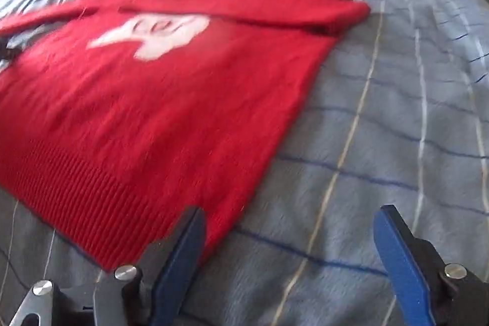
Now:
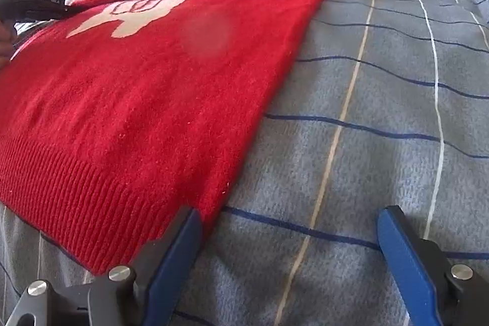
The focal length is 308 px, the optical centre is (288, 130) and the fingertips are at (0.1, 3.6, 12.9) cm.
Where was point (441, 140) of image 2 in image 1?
[420, 190]
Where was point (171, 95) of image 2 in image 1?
[194, 124]
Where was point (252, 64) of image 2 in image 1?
[267, 107]
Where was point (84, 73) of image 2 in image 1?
[108, 88]
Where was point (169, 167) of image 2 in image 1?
[190, 190]
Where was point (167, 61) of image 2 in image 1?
[189, 90]
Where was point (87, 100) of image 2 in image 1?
[113, 116]
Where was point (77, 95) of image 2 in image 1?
[102, 108]
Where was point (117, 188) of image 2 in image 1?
[141, 203]
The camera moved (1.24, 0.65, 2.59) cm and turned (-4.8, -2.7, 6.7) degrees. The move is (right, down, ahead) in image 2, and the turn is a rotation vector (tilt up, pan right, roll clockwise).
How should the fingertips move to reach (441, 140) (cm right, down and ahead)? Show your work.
In image 1: (420, 190)
Lens distortion: too large to triangulate
Estimated depth ≈ 13.2 cm
Right of the camera ≈ 7.2 cm
Down from the camera ≈ 0.5 cm
Offset = (right, down, depth) - fingertips = (7.2, 0.5, 13.2) - (0.1, 3.6, 12.9) = (7.1, -3.1, 0.3) cm
Between the fingers? no
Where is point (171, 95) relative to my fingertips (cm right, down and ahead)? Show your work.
In image 1: (194, 124)
Lens distortion: small
Without the rotation = (194, 124) rotated by (4.8, 2.7, -6.7) degrees = (208, 108)
Parallax in x = 208 - 171 = 37 px
Pixels from centre = 208 - 288 = -80 px
Depth = (focal length × move right - pixels from centre × move ahead) / parallax = (308 × 1.24 - (-80) × 2.59) / 37 = (381.92 - (-207.2)) / 37 = 589.12 / 37 = 15.9 cm
Right of the camera ≈ -6.4 cm
Down from the camera ≈ -1.9 cm
Offset = (right, down, depth) - fingertips = (-6.4, -1.9, 15.9) - (0.1, 3.6, 12.9) = (-6.5, -5.5, 3.0) cm
Between the fingers? no
